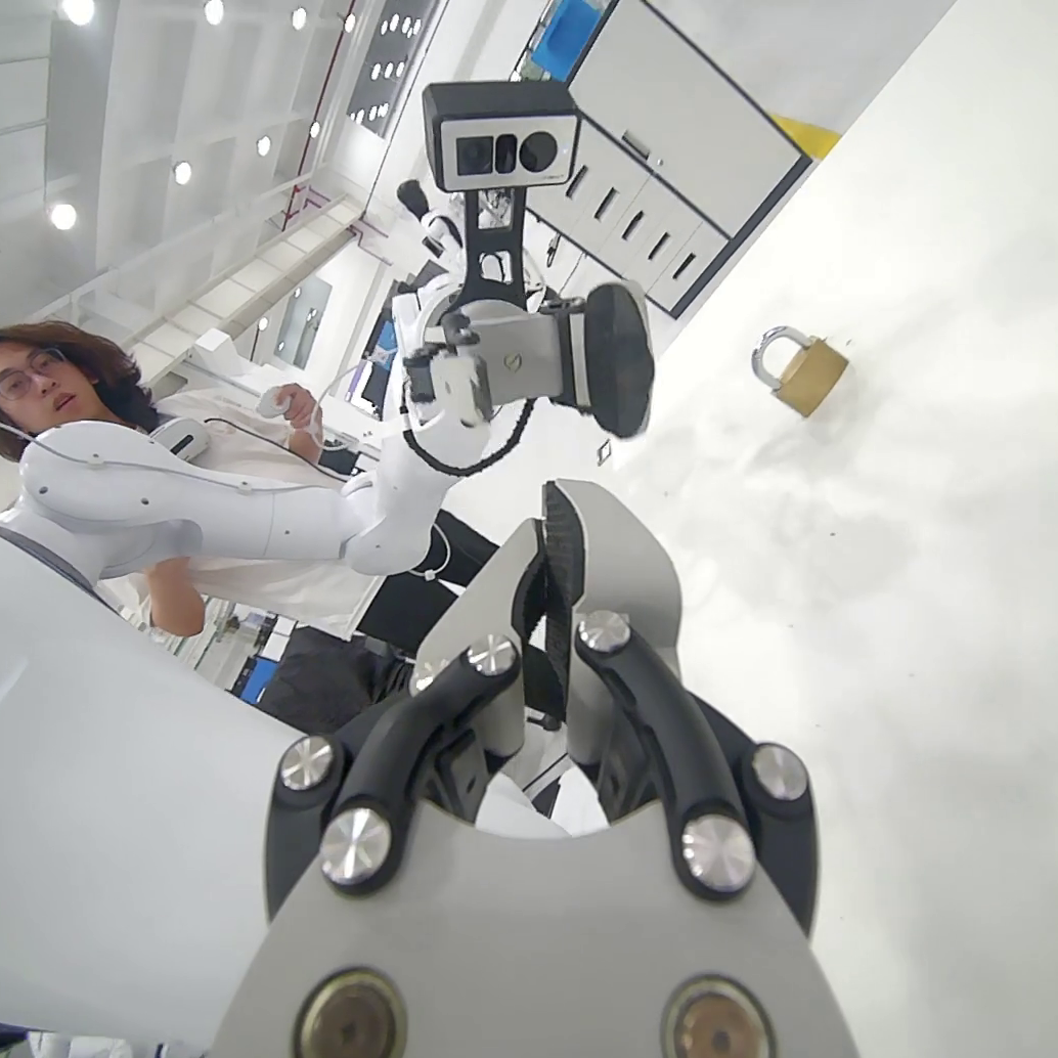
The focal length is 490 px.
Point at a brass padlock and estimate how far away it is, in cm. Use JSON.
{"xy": [802, 373], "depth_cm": 32.3}
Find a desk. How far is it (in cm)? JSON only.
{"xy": [984, 533], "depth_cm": 20.6}
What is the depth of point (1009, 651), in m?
0.18
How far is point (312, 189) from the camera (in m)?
5.82
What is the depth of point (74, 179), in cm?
306.9
